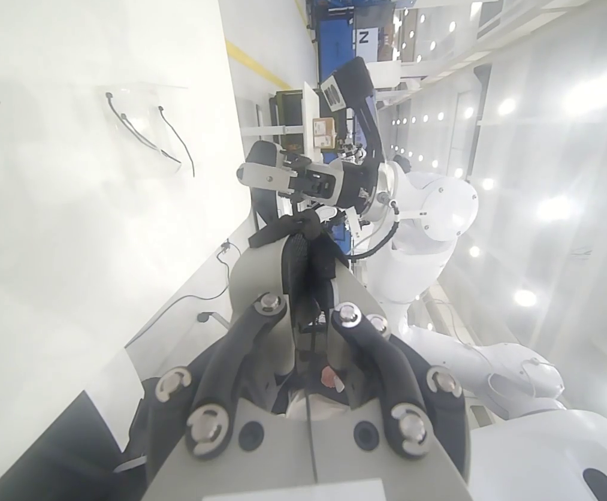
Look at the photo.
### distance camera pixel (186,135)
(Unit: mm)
404 mm

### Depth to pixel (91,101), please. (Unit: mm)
259 mm

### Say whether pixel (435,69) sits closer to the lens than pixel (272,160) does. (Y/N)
N

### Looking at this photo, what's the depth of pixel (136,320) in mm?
314 mm

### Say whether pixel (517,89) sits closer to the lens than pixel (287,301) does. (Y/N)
N

